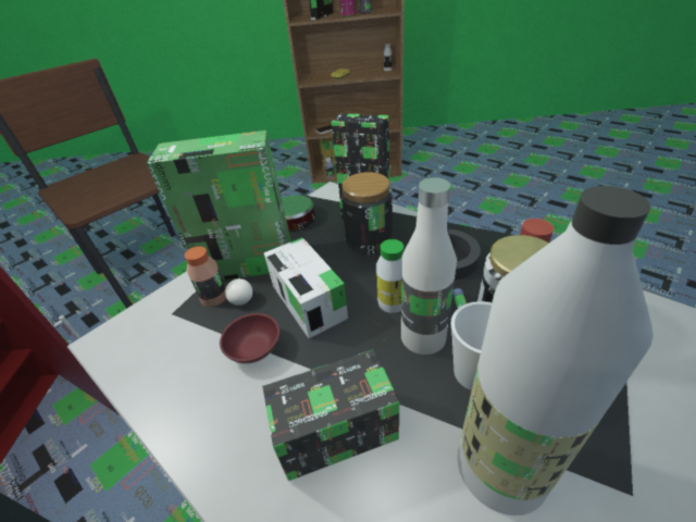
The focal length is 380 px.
What is the true 3D distance from the box at column 331, row 413 to the ball at column 238, row 291?
=> 27.1 cm
Along the viewing direction, how far away is the surface at column 14, row 514?
=> 56.4 cm
What's the range from the camera to the surface at column 630, row 235?
=> 18.5 cm
The ball at column 238, row 291 — depth?
=> 56.9 cm
